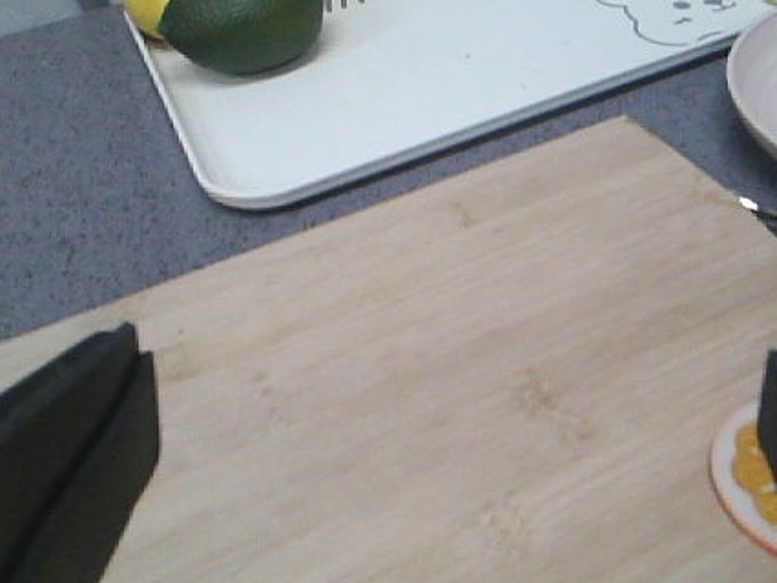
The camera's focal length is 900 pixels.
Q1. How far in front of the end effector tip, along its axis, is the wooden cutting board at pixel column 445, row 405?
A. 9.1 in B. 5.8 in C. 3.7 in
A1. B

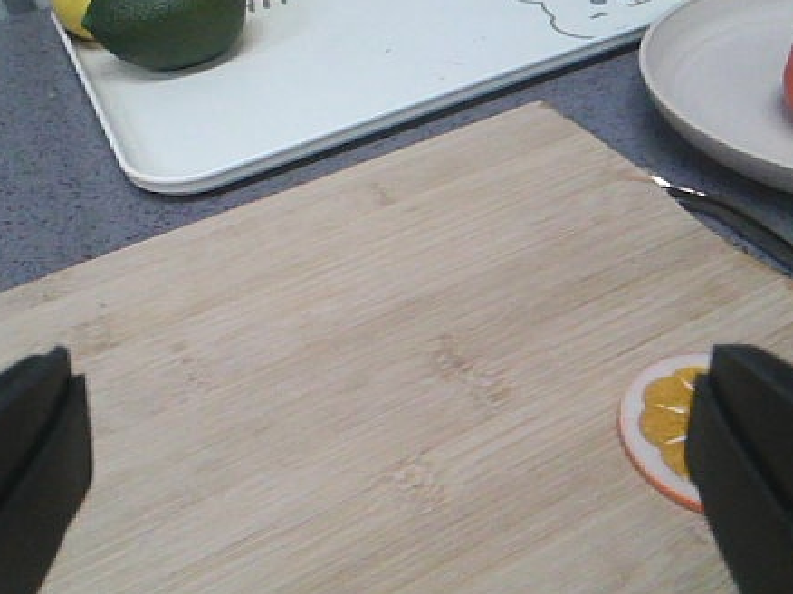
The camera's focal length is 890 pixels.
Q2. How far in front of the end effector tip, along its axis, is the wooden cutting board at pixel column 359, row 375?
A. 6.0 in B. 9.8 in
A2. A

